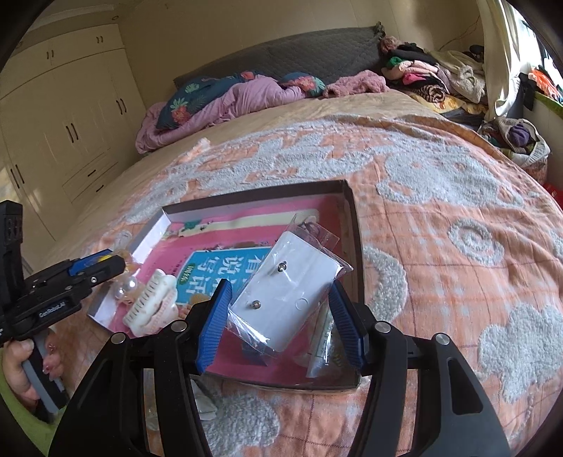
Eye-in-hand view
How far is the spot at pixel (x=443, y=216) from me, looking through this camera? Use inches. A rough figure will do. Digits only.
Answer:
8
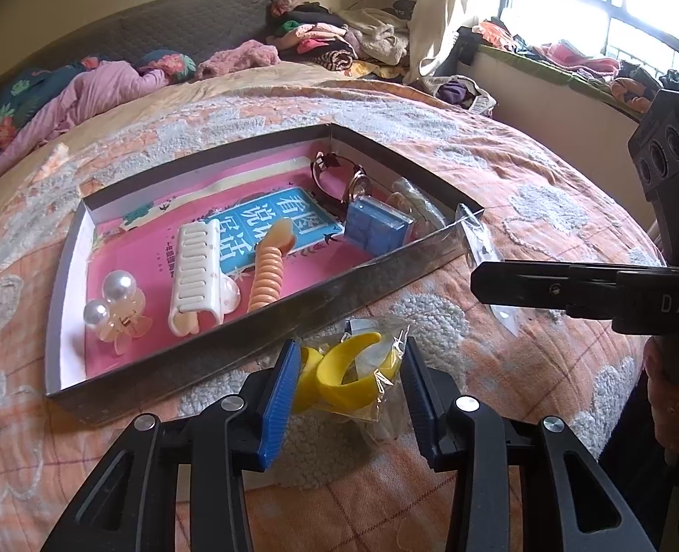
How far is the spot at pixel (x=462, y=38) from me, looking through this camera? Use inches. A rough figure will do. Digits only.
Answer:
52
